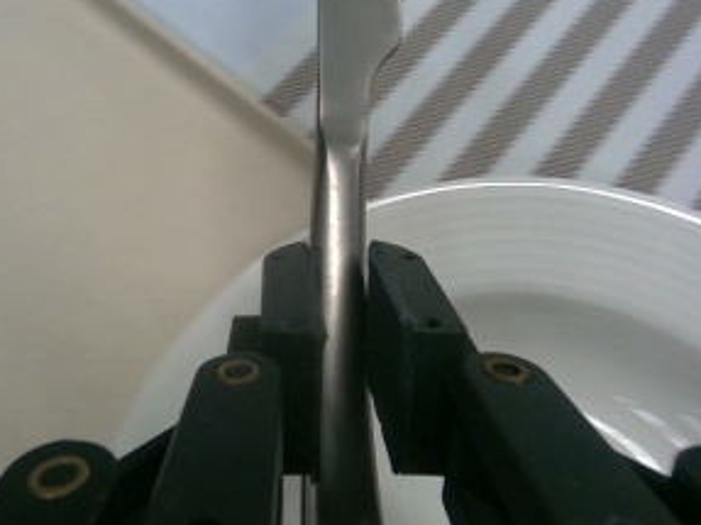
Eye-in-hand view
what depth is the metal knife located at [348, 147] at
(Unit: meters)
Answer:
0.109m
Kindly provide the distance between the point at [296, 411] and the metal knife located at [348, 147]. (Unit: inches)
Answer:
2.2in
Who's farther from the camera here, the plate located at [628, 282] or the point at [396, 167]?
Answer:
The point at [396, 167]
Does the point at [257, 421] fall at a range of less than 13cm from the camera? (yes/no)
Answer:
Yes
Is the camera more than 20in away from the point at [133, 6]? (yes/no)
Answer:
No
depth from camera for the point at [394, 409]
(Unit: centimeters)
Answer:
8.0cm
